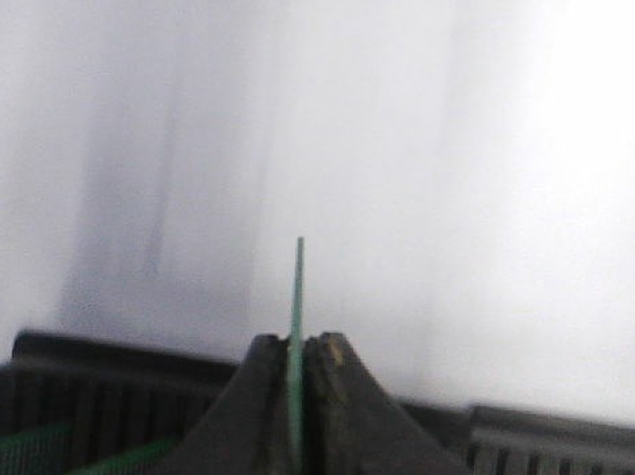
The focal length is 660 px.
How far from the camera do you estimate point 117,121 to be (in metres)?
0.273

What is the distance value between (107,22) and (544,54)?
7.04 inches

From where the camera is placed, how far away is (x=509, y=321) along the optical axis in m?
0.255

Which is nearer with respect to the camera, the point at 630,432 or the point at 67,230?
the point at 630,432

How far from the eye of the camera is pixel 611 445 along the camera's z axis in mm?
231

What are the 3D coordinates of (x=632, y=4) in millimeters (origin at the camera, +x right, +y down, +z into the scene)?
(122, -90, 262)

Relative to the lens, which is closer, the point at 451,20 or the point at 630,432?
the point at 630,432

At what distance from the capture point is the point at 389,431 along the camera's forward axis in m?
0.084

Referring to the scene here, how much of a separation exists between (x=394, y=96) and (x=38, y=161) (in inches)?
5.88

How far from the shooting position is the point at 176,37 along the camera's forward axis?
275 mm

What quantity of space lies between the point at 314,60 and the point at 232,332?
0.376ft

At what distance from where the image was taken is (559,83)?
26.2 cm

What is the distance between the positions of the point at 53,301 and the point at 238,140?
3.92 inches

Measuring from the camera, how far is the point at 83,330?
0.266 m

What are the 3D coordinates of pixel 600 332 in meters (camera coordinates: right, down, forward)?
(0.105, 0.035, 0.252)

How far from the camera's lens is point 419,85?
0.266 meters

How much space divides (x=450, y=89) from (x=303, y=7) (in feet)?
0.225

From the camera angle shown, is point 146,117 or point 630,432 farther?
point 146,117

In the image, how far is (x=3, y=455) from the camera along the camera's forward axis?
0.652 ft

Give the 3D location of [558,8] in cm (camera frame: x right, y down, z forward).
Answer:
(9.4, -9.0, 26.4)

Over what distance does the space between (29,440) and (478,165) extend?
187 millimetres
